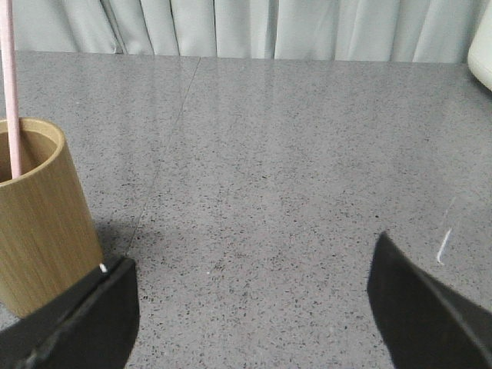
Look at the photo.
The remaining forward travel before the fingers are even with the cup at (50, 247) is 12.3 cm.
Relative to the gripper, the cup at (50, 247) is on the left.
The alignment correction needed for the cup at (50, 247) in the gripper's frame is 13.3 cm left and 6.4 cm down.
